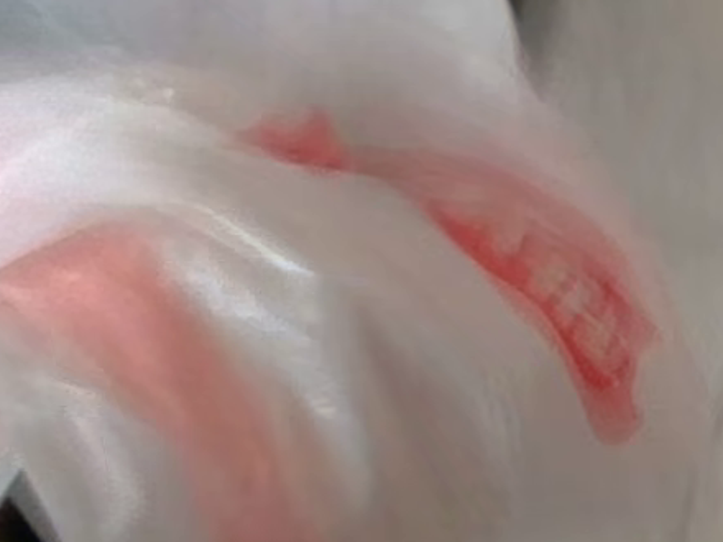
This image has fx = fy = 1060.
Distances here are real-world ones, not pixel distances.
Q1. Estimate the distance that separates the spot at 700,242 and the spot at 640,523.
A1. Roughly 13.2 cm in a straight line.

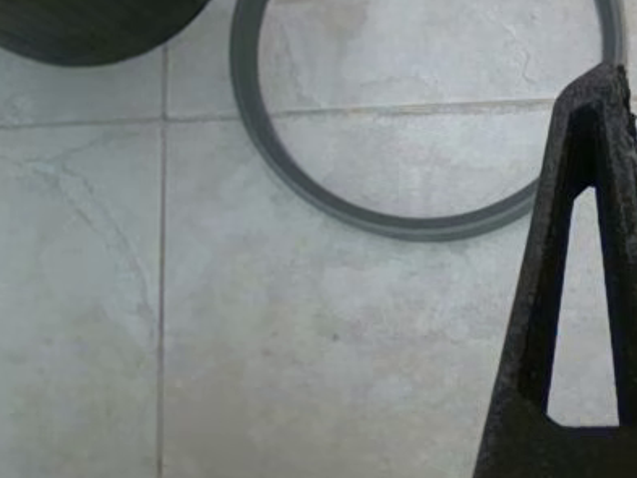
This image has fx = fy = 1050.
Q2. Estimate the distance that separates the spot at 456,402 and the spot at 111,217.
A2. Roughly 24.7 cm in a straight line.

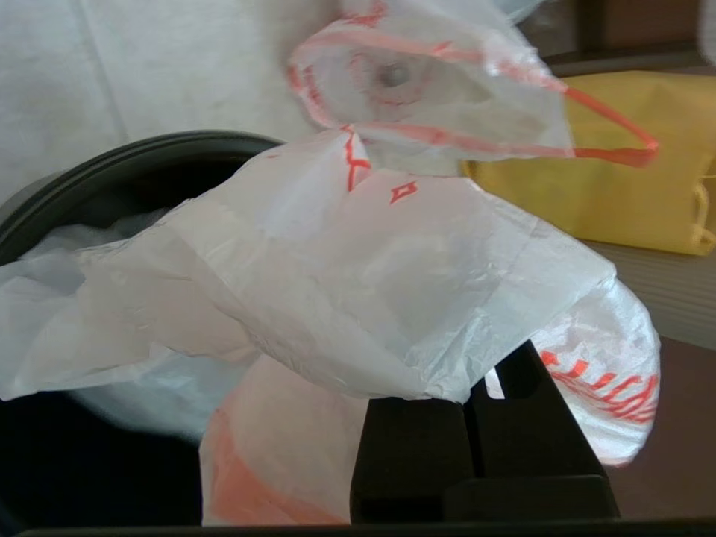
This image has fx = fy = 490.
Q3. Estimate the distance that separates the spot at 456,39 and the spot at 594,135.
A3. Roughly 32.7 cm in a straight line.

